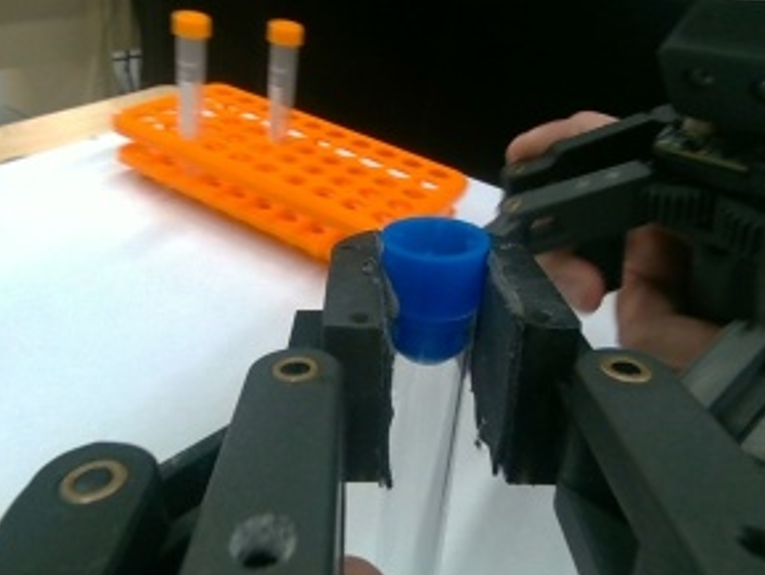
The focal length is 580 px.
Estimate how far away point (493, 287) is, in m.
0.093
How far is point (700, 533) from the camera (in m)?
0.049
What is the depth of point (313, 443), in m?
0.061
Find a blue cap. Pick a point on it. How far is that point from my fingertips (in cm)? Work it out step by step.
Where the fingertips would meet: pixel (413, 311), depth ≈ 11.4 cm
Blue cap: pixel (435, 284), depth ≈ 9.8 cm
Ahead = object depth − fingertip depth = 9.8 − 11.4 = -1.6 cm
Right of the fingertips ≈ 0.2 cm
Down from the fingertips ≈ -0.5 cm
Distance = √(ahead² + right² + down²) = √((-1.6)² + 0.2² + (-0.5)²) = 1.7 cm
